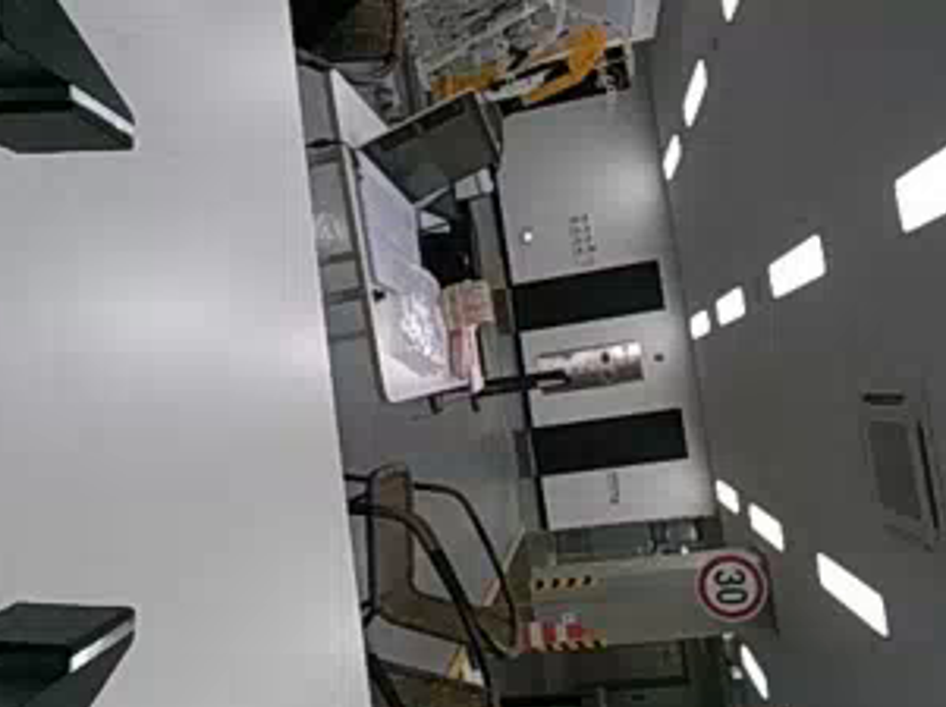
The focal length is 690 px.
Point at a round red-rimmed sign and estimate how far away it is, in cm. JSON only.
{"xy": [733, 576], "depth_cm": 449.2}
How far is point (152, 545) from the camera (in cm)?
36.5
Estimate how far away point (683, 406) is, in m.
9.67
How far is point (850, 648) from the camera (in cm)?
508.1
